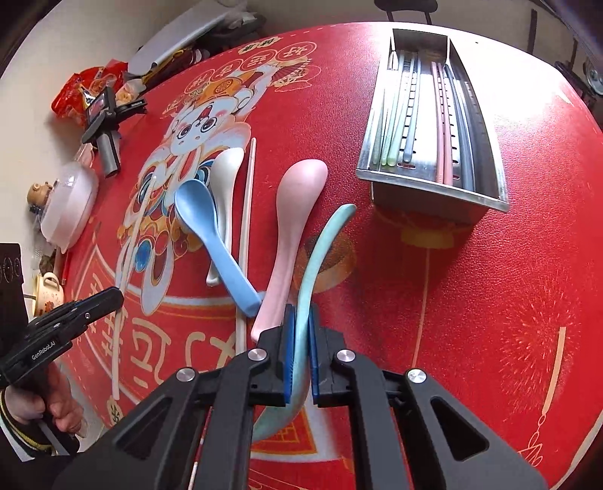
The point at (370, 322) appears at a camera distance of 5.4 in.
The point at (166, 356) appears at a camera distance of 7.0 in.
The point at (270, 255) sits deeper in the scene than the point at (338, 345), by 3.4 in.
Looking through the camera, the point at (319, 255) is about 5.3 in away.
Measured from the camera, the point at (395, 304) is 5.4 in away.
